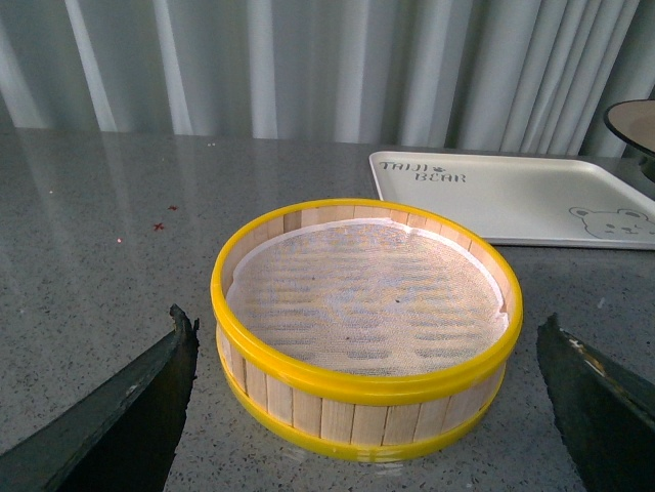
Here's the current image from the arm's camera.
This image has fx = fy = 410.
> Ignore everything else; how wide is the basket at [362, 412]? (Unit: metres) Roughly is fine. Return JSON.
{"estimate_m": 0.19}
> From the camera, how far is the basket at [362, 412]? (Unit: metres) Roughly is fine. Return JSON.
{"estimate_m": 0.21}
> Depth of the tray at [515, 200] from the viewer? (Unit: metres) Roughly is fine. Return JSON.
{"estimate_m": 0.57}
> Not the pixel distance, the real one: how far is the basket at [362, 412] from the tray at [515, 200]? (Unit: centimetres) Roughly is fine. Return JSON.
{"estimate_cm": 46}
